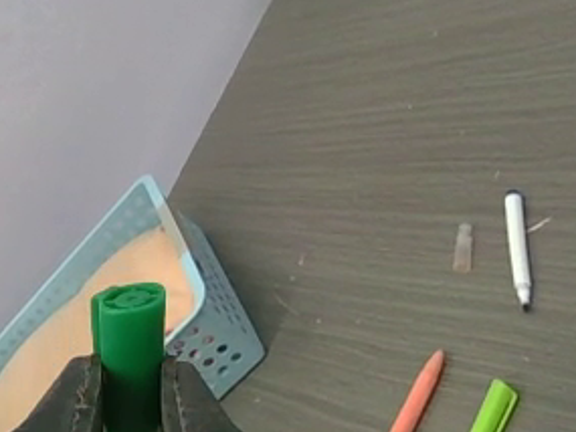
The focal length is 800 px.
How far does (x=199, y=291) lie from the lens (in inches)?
21.92

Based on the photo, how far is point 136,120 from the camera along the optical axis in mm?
876

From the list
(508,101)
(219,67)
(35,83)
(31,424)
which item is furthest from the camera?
(219,67)

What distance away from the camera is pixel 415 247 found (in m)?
0.567

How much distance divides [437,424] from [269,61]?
47.6 cm

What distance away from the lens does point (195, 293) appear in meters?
0.561

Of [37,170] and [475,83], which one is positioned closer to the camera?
[475,83]

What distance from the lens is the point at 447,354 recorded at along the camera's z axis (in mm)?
499

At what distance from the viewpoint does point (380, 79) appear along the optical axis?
69.7 cm

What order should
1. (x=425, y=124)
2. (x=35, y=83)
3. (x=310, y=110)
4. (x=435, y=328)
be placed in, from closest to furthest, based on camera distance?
1. (x=435, y=328)
2. (x=425, y=124)
3. (x=310, y=110)
4. (x=35, y=83)

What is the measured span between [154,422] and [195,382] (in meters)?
0.020

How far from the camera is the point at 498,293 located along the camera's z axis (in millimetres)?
501

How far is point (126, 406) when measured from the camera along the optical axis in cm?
13.7

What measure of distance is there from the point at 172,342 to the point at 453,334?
0.186m

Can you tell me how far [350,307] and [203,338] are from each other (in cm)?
10.6

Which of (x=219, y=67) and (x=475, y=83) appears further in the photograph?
(x=219, y=67)

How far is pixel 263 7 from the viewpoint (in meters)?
0.977

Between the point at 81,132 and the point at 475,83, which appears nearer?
the point at 475,83

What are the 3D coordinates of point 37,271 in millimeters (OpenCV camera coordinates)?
(-264, 58, 812)

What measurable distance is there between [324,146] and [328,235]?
0.098 metres

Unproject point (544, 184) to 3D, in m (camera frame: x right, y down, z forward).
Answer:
(0.154, -0.018, 0.524)

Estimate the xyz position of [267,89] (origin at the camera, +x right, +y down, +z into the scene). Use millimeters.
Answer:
(-23, -126, 816)

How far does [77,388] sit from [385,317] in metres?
0.443
